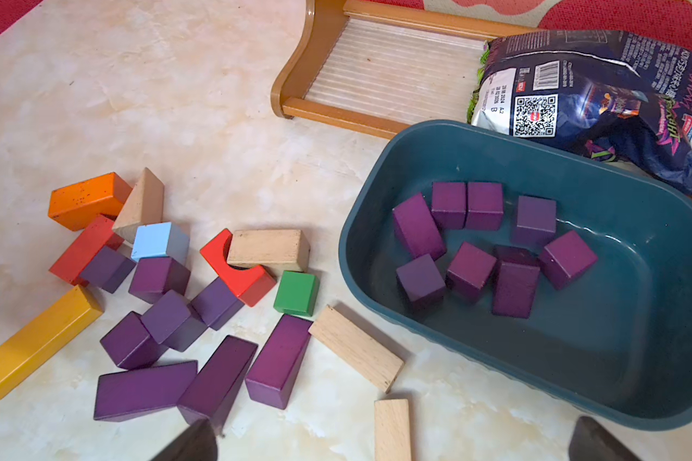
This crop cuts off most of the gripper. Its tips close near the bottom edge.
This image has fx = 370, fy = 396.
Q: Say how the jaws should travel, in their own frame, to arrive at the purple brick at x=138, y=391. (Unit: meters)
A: You'd move 0.189 meters left, 0.134 meters down and 0.130 meters forward.
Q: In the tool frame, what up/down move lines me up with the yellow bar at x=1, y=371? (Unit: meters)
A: The up/down move of the end effector in its own frame that lines it up with the yellow bar at x=1, y=371 is 0.133 meters down.
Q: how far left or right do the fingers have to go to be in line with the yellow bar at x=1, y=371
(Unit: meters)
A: 0.307 meters left.
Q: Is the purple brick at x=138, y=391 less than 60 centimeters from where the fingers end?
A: Yes.
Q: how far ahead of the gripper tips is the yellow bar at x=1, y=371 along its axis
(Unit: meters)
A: Estimated 0.146 meters.
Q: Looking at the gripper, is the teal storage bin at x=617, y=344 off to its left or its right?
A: Right, that's it.
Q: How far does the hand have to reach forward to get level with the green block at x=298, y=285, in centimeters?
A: The green block at x=298, y=285 is 19.1 centimeters ahead.
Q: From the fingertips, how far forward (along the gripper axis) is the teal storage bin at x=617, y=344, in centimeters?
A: Around 15.2 centimeters forward.
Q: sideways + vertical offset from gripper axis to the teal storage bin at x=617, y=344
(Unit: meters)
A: Go 0.172 meters right and 0.109 meters down.
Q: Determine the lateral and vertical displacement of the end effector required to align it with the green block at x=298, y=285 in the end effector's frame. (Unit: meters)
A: To line the gripper up with the green block at x=298, y=285 in its own frame, it should move 0.078 meters left and 0.086 meters down.
